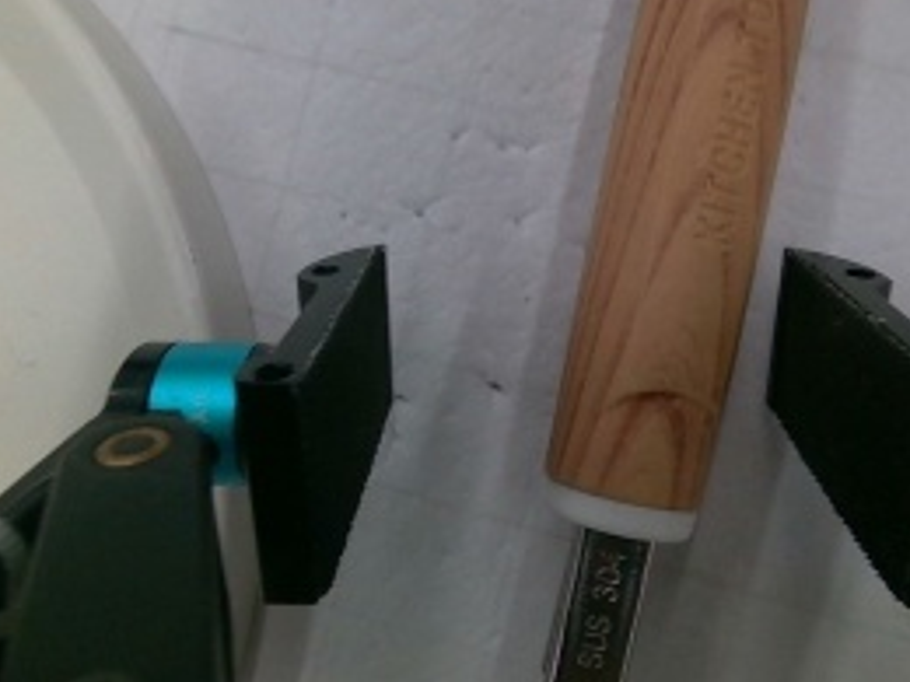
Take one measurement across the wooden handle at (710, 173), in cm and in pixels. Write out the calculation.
Real span ≈ 2.0 cm
Edge pixels: (612, 152), (769, 186)
Span in pixels = √((769 - 612)² + (186 - 152)²) = 161 px
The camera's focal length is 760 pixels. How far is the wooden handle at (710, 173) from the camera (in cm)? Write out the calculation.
Distance = focal length · real span / span in pixels = 760 · 2.0 / 161 = 9.4 cm
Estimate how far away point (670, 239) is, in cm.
9.0
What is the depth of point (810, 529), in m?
0.109
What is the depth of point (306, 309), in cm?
8.0
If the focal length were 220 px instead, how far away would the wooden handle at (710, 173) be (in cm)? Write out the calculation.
Distance = focal length · real span / span in pixels = 220 · 2.0 / 161 = 2.7 cm
